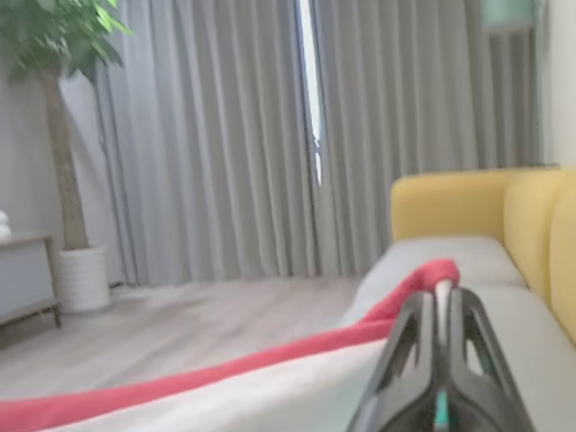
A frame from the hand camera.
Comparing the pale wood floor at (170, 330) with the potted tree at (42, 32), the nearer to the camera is the pale wood floor.
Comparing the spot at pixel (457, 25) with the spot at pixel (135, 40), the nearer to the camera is the spot at pixel (457, 25).
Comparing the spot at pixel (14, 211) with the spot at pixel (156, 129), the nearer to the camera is the spot at pixel (14, 211).
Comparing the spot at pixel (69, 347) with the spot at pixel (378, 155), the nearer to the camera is the spot at pixel (69, 347).
